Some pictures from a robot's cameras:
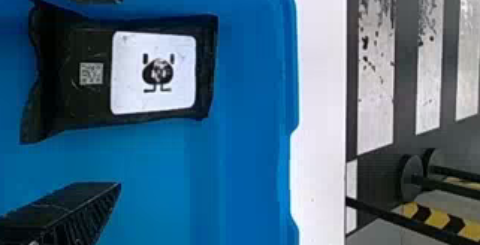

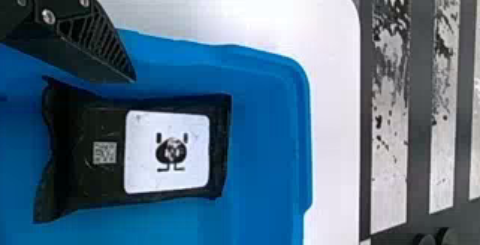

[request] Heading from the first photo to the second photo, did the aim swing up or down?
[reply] up
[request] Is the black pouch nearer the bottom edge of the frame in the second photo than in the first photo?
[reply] yes
